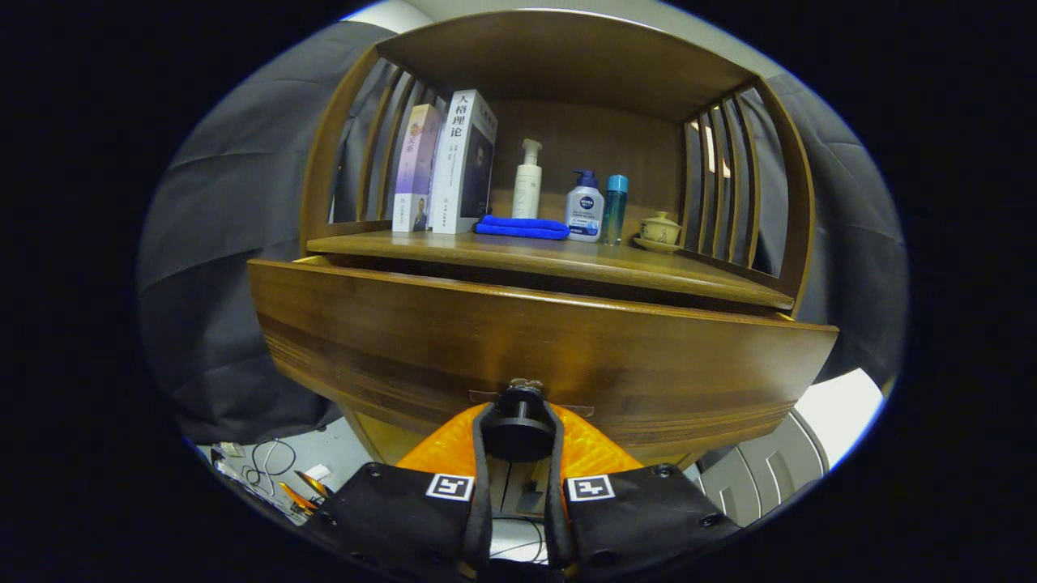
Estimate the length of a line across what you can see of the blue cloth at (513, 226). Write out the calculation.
True size ≈ 13.0 cm
Opposite edges: (477, 224), (568, 231)
Apparent size = √((568 - 477)² + (231 - 224)²) = 91 px
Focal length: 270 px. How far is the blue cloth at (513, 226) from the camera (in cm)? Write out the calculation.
Depth = focal length · true size / apparent size = 270 · 13.0 / 91 = 38.6 cm
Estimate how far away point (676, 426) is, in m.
0.143
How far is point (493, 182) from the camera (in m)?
0.491
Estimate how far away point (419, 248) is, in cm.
20.7
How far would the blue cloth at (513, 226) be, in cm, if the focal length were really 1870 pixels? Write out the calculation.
Depth = focal length · true size / apparent size = 1870 · 13.0 / 91 = 267.1 cm
